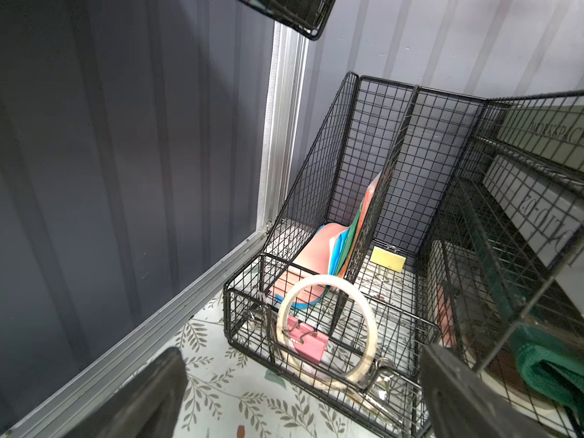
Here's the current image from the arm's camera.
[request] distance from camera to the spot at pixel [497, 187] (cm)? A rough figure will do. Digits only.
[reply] 27
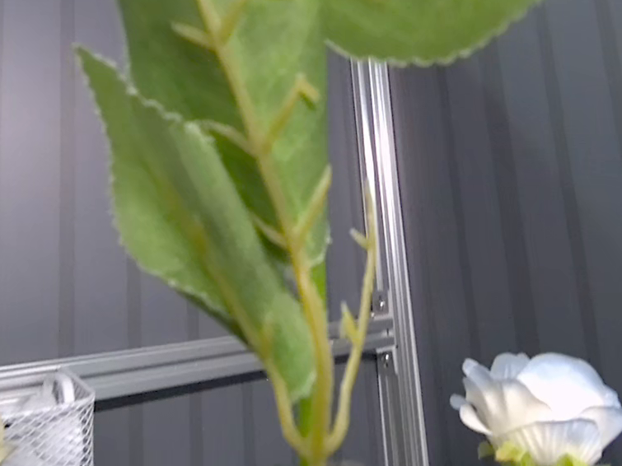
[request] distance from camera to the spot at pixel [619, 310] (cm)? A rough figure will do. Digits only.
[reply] 46
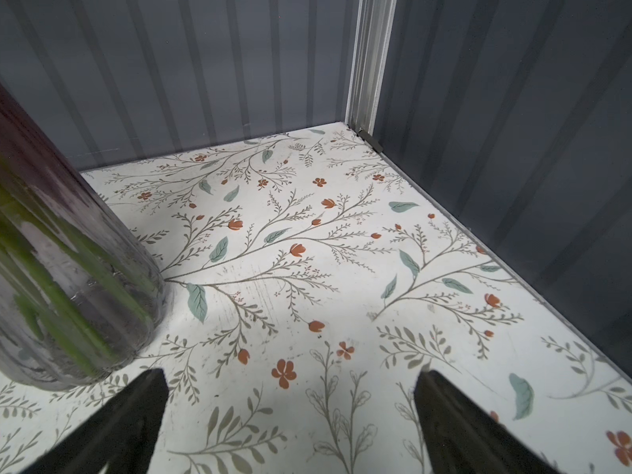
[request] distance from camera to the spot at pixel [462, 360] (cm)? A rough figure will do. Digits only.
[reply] 20
